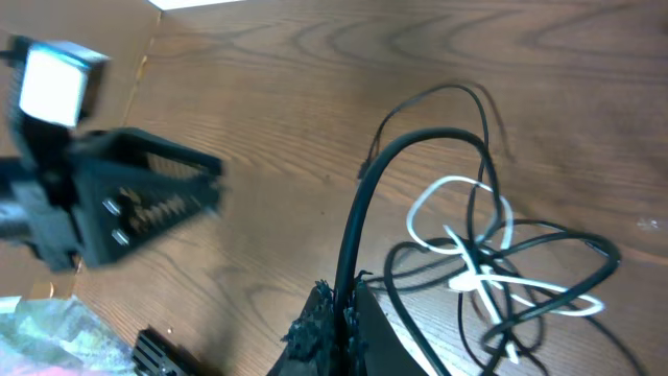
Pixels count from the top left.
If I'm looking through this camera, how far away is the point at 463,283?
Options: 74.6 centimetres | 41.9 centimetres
41.9 centimetres
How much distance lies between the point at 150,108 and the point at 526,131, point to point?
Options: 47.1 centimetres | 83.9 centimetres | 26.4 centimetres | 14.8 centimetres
83.9 centimetres
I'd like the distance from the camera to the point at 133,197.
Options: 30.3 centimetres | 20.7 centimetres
20.7 centimetres
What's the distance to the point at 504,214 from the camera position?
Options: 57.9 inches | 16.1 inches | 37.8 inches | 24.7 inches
16.1 inches
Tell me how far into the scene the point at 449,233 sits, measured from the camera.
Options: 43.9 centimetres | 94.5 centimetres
43.9 centimetres
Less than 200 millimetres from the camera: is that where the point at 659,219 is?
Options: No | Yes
No
